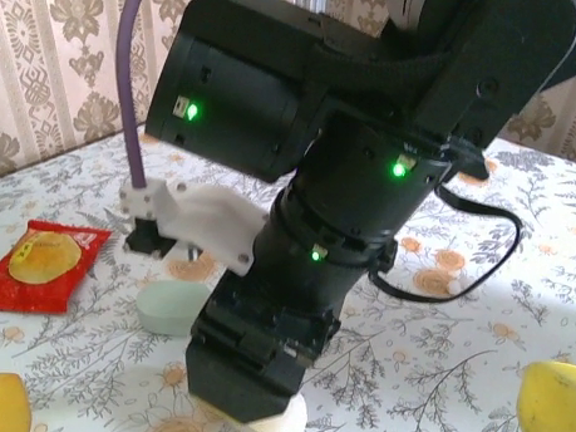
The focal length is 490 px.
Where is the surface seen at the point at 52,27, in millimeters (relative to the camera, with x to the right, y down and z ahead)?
(-269, -215, 539)

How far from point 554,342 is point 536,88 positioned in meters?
0.30

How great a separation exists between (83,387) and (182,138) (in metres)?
0.23

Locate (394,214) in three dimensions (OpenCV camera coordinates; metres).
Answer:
(0.045, -0.001, 0.210)

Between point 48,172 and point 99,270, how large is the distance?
0.20 m

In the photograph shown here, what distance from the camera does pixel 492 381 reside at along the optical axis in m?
0.36

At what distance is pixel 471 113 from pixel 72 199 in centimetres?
45.5

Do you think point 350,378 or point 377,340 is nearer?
point 350,378

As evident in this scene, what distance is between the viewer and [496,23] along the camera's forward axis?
150mm

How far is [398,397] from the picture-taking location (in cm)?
34.4

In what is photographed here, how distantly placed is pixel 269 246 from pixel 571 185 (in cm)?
50.5

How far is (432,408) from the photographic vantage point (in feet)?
1.11

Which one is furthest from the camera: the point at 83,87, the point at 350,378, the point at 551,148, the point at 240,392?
the point at 551,148

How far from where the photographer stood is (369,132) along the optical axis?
19.1 cm

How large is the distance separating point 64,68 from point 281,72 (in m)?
0.48

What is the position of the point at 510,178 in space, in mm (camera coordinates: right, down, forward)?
(271, -45, 609)

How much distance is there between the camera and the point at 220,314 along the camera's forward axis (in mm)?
233

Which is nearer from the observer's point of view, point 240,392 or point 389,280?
point 240,392

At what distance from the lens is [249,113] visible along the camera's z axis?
0.19m

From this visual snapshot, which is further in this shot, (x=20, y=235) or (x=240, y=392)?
(x=20, y=235)

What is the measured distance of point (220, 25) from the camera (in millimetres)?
175

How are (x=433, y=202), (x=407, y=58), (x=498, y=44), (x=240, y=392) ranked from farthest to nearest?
(x=433, y=202) > (x=240, y=392) > (x=407, y=58) > (x=498, y=44)

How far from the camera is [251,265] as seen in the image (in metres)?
0.25
